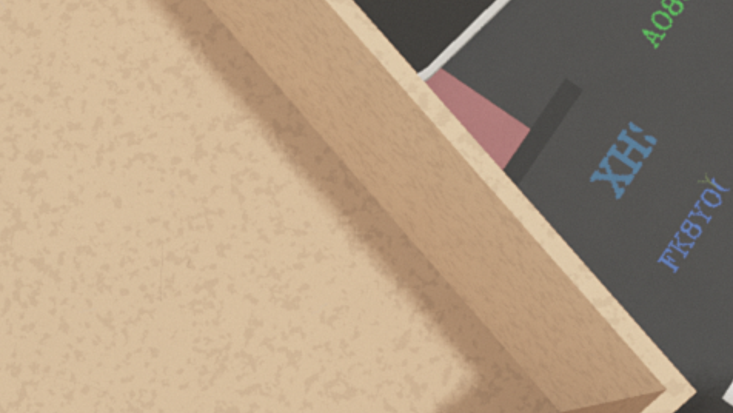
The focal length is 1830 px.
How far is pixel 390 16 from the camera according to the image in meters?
0.489

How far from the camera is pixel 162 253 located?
0.480 meters

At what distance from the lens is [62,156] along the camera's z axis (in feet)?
1.581

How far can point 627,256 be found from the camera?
0.492m

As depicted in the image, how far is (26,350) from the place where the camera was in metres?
0.473
